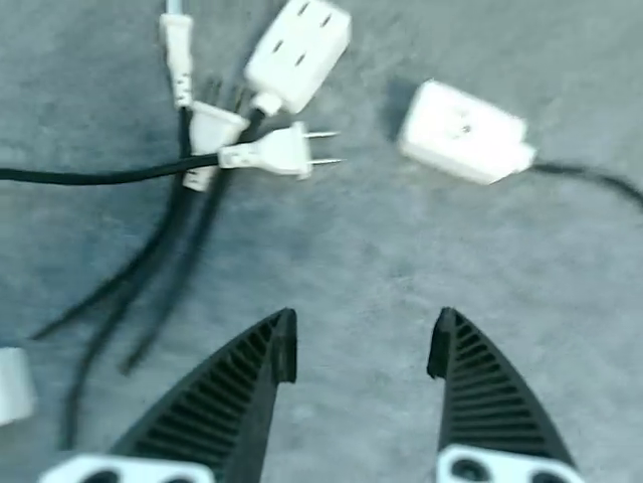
The range from the camera to the point at (504, 165) is 20.5 centimeters.
The point at (300, 374) lies at roughly 20.1 centimeters from the camera.
Depth comparison of the point at (110, 173) and the point at (505, 447): the farther is the point at (110, 173).
